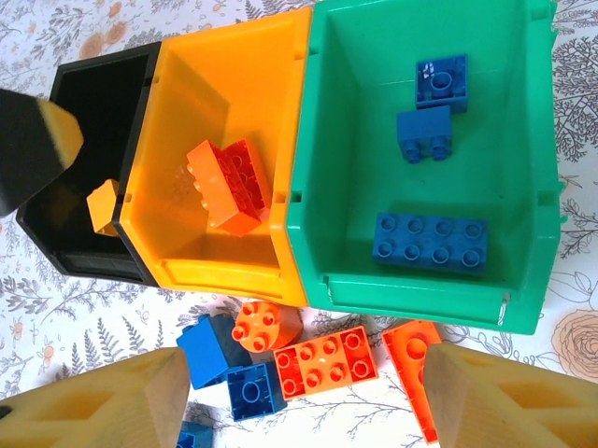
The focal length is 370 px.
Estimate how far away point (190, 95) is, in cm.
27.5
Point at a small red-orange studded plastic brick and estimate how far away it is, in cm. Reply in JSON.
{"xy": [337, 359], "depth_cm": 22.3}
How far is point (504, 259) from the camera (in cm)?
21.1
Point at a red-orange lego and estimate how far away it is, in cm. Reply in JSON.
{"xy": [266, 326], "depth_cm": 22.2}
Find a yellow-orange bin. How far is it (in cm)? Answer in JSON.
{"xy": [227, 86], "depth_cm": 29.5}
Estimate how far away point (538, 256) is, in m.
0.151
